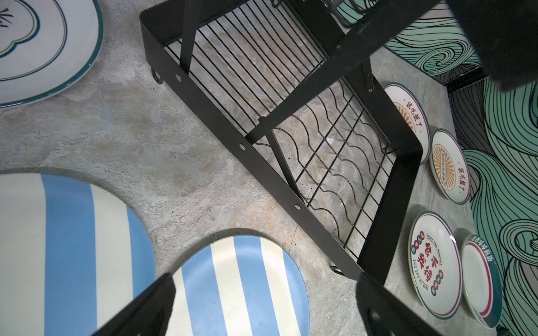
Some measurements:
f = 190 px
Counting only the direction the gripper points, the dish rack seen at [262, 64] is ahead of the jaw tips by 29.1 cm.
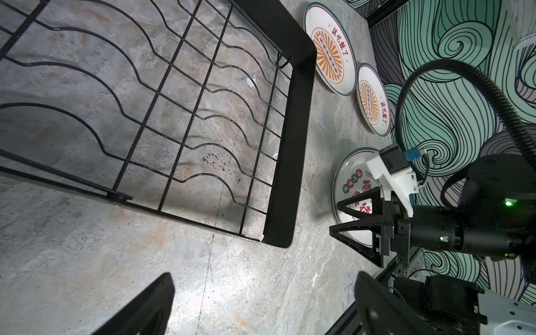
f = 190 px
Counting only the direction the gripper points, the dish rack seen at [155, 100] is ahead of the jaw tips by 14.3 cm.
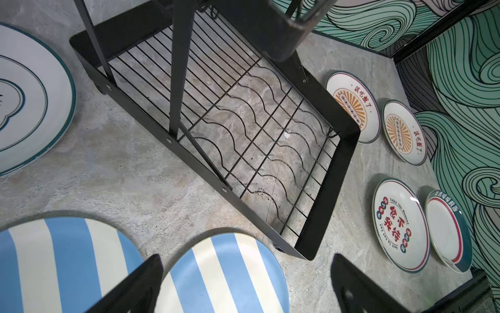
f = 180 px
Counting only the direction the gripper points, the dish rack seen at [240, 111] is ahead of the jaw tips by 27.8 cm.
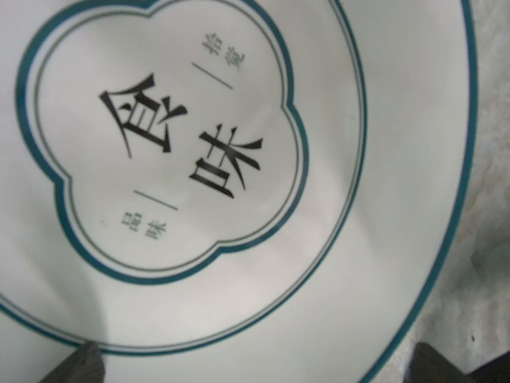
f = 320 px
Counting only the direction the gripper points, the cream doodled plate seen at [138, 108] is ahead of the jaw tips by 3.8 cm.
